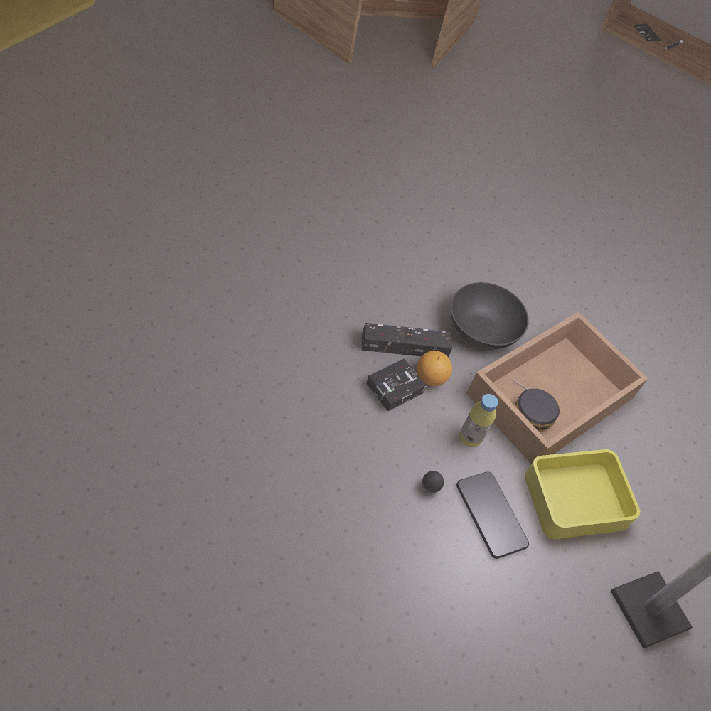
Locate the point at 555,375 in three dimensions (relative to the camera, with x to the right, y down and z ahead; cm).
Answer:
(41.8, 4.1, 175.5)

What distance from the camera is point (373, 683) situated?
4.364ft

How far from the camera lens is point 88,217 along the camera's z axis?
1805 mm

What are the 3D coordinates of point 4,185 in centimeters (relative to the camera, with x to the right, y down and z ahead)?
(-75.9, -36.7, 181.9)

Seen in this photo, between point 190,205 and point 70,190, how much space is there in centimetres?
25.8

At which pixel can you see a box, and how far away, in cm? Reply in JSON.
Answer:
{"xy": [404, 340], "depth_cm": 169.7}

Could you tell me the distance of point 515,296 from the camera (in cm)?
179.1

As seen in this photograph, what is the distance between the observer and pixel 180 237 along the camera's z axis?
181.3 cm

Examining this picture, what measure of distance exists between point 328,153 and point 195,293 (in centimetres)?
55.3

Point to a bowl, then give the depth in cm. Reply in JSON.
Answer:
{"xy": [488, 316], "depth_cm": 181.9}

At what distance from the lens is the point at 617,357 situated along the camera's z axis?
1723 mm

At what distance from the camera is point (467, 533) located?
151.1cm

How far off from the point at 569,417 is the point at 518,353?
166 mm

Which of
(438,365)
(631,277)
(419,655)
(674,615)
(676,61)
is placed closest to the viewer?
(419,655)

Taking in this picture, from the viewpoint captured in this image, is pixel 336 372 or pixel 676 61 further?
pixel 676 61

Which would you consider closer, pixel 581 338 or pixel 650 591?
pixel 650 591

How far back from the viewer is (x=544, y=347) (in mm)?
1765

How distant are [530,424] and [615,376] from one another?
0.285 metres

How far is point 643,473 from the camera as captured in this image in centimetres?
165.0
